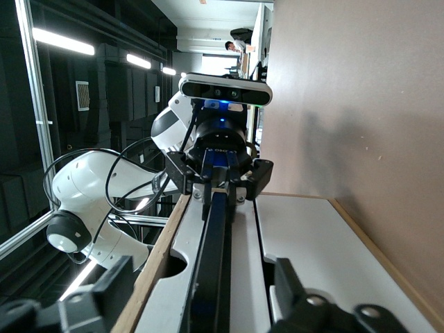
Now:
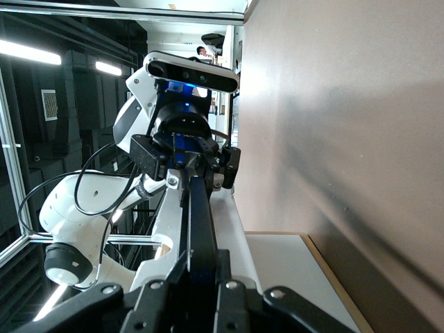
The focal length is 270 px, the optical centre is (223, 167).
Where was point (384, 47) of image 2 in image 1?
out of view
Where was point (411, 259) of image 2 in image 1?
out of view
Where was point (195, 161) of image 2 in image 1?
moved
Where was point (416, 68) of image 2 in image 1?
out of view
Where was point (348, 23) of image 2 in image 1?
out of view
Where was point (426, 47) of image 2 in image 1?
out of view
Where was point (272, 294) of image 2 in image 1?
on the gripper
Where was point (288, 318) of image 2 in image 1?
on the gripper
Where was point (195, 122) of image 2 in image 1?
moved
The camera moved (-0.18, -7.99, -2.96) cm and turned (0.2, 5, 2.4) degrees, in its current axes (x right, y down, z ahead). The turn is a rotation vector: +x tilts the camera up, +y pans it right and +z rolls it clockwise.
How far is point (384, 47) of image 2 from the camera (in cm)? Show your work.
Same point in image 1: out of view, so can't triangulate
Depth by eye ≈ 23.2 cm
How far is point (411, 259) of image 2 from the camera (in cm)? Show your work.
Same point in image 1: out of view, so can't triangulate
Depth by eye ≈ 19.6 cm
